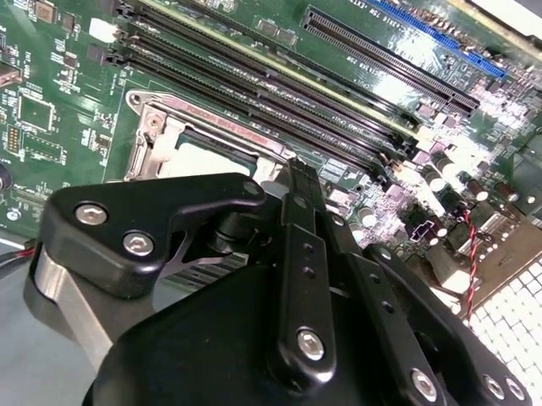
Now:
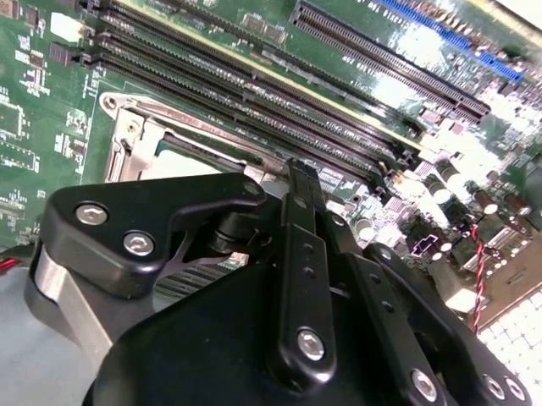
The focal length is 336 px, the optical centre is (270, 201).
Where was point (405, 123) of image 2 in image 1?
[403, 117]
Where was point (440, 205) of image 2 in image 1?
[436, 194]
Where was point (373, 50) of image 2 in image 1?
[375, 51]
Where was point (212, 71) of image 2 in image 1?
[229, 70]
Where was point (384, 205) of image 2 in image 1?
[384, 192]
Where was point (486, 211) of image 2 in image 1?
[478, 197]
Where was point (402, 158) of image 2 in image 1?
[401, 148]
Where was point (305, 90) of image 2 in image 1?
[315, 85]
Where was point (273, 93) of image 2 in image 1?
[285, 90]
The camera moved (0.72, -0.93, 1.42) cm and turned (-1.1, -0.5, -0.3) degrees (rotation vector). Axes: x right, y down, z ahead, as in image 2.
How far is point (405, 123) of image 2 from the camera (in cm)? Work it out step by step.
Same point in image 1: (403, 117)
Lens distortion: small
Without the rotation = (403, 117) rotated by (1.1, 0.5, 0.3) degrees = (408, 111)
Shift in y = 111 - 123 = -12 px
Pixels from centre = 111 - 201 = -90 px
Depth = (focal length * move down - pixels from centre * move ahead) / shift = (336 * (-0.93) - (-90) * 1.42) / (-12) = (-312.48 - (-127.8)) / (-12) = -184.68 / (-12) = 15.4 cm
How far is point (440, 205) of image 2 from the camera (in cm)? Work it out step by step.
Same point in image 1: (436, 194)
Lens distortion: small
Without the rotation = (436, 194) rotated by (1.1, 0.5, 0.3) degrees = (440, 188)
Shift in y = 188 - 205 = -17 px
Pixels from centre = 188 - 201 = -13 px
Depth = (focal length * move down - pixels from centre * move ahead) / shift = (336 * (-0.93) - (-13) * 1.42) / (-17) = (-312.48 - (-18.46)) / (-17) = -294.02 / (-17) = 17.3 cm
